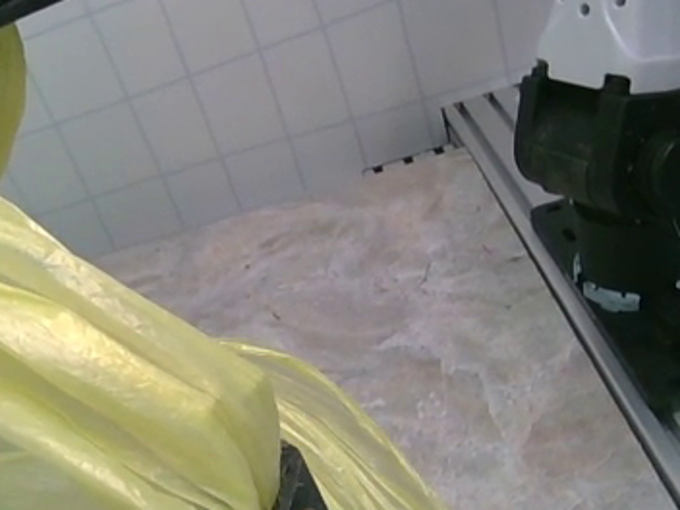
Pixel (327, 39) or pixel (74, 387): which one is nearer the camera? pixel (74, 387)
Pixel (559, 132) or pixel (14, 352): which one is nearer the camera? pixel (14, 352)
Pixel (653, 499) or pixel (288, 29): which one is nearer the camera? pixel (653, 499)
